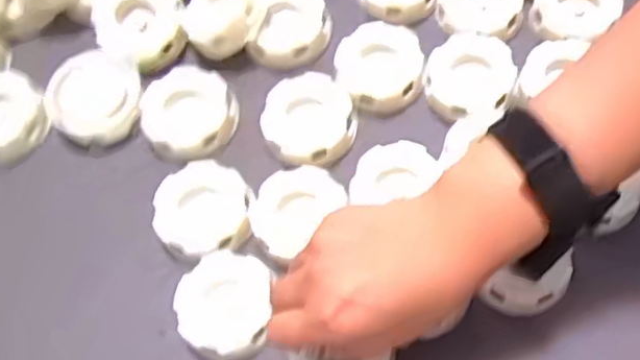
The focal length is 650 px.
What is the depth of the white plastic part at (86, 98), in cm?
45.8
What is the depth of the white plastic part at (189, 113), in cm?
45.1
